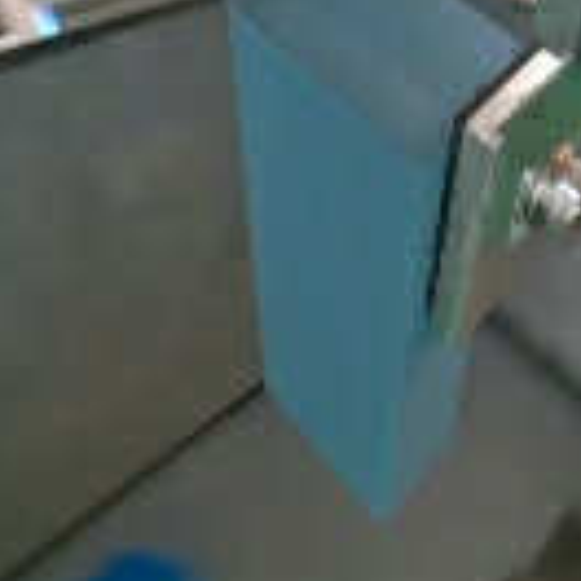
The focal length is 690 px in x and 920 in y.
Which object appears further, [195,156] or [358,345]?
[195,156]

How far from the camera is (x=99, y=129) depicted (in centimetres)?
45.6

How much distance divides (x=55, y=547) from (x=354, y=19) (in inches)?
14.42

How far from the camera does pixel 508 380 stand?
55.6cm

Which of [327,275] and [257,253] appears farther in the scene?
[257,253]

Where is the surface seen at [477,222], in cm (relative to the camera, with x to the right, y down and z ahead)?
(3.0, -0.8, 10.9)

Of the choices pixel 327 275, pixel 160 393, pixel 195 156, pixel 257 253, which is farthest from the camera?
pixel 195 156

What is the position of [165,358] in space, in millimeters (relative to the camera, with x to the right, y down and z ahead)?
(-84, 35, 470)

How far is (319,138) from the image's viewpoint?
0.125m

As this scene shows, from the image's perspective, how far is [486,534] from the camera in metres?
0.460

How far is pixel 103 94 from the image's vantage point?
1.507 feet

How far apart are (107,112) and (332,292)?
349 mm

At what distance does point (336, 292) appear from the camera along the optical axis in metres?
0.145

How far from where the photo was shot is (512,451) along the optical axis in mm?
509

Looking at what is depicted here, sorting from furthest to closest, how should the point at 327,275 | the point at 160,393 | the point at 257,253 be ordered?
the point at 160,393, the point at 257,253, the point at 327,275

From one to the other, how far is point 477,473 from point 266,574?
0.169 m

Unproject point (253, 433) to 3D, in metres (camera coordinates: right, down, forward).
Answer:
(-0.026, 0.077, 0.493)

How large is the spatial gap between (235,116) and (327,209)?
1.301 ft

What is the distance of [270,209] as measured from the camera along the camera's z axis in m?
0.152

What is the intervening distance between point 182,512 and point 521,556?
227mm

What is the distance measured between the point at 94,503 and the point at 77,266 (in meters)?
0.113

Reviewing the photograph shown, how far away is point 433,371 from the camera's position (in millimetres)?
155

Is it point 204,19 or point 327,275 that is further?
point 204,19
